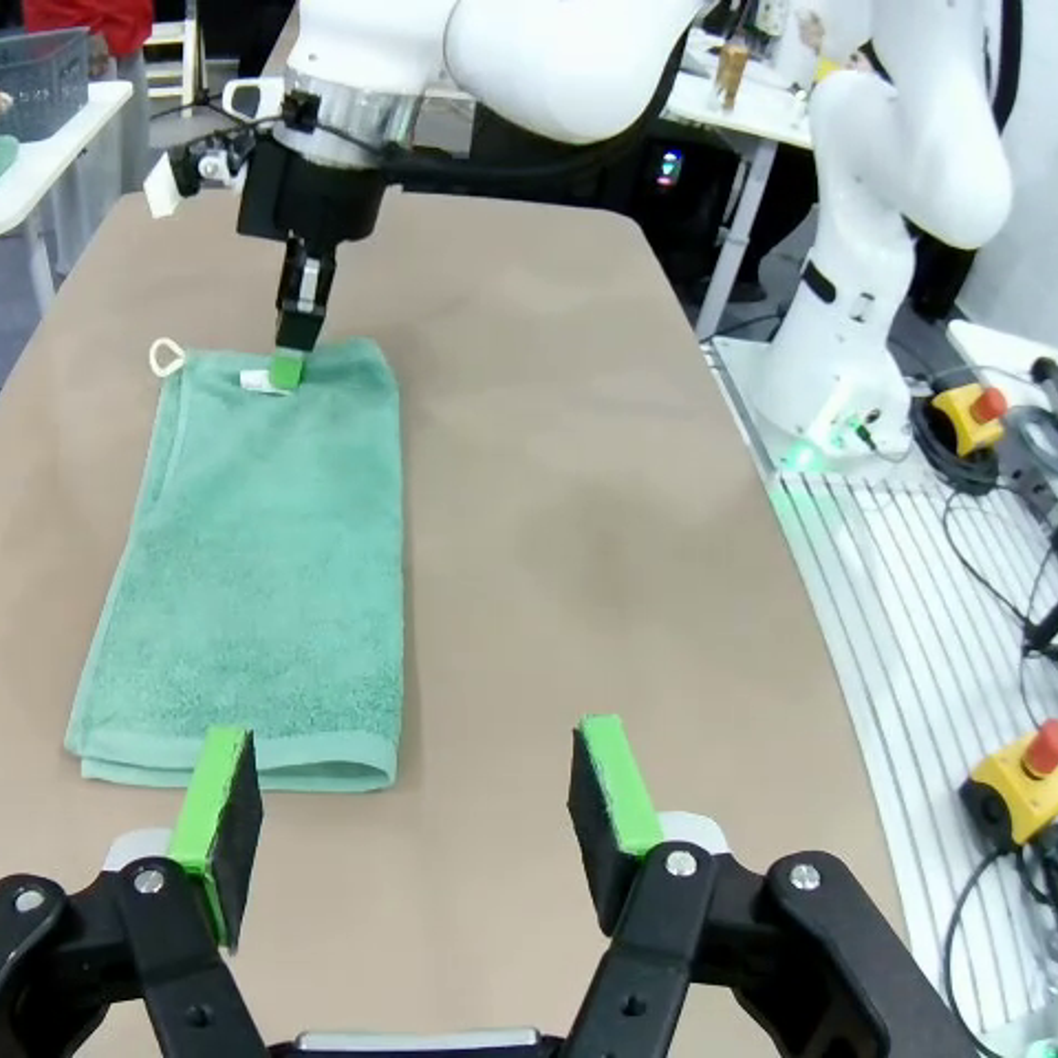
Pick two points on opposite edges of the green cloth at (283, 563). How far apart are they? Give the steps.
Real span: about 17.3 cm
Opposite edges: (122, 559), (400, 567)
Apparent span = sqrt((400 - 122)^2 + (567 - 559)^2) = 278 px
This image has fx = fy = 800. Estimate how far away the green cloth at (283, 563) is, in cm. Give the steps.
Distance = focal length * real span / apparent span = 800 * 17.3 / 278 = 49.8 cm
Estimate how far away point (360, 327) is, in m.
0.66
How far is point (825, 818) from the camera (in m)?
0.39
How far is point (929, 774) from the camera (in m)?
0.57
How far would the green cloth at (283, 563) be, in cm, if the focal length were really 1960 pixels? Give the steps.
Distance = focal length * real span / apparent span = 1960 * 17.3 / 278 = 122.0 cm
